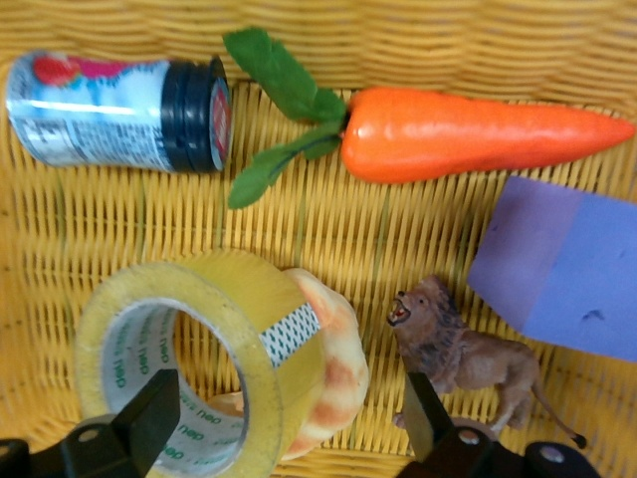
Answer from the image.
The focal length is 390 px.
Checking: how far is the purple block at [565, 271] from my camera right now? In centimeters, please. 15.2 cm
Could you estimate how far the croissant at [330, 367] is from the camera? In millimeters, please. 195 mm
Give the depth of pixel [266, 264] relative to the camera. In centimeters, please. 19.4 cm
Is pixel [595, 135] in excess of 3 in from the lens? yes
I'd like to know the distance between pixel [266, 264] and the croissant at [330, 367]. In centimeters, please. 6.2 cm
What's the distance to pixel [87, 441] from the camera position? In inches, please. 4.0 in
